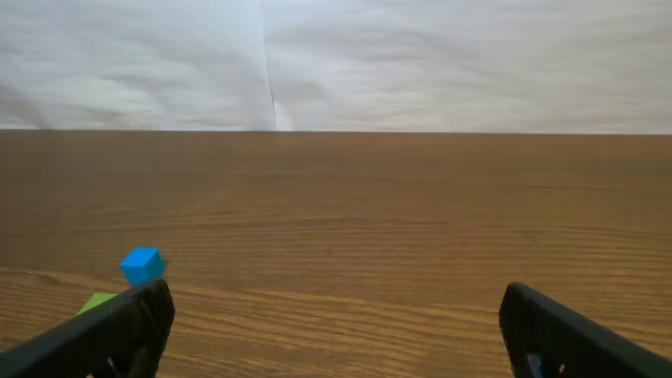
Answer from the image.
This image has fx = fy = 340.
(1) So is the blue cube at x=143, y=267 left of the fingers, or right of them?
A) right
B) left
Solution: B
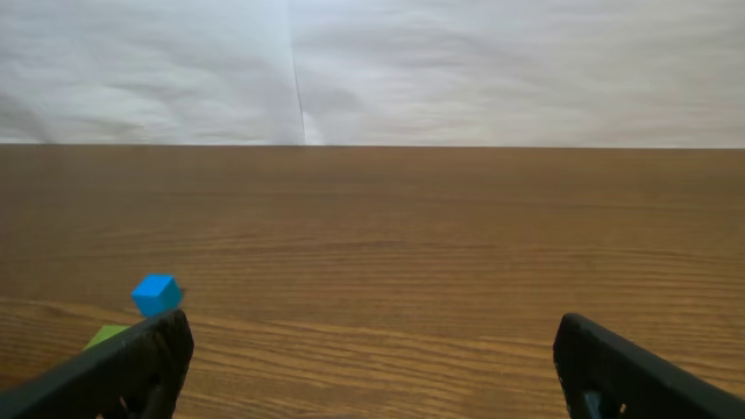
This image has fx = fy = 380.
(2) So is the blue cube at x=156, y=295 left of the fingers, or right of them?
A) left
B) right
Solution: A
